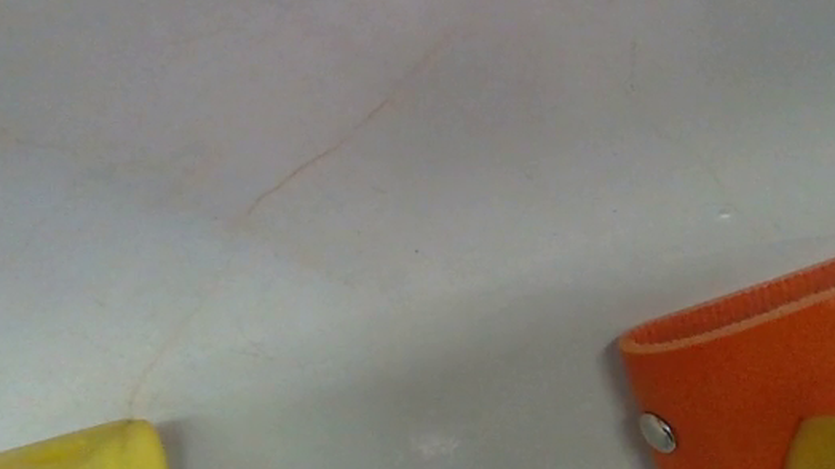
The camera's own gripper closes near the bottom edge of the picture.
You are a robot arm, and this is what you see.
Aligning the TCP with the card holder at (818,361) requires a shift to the right.
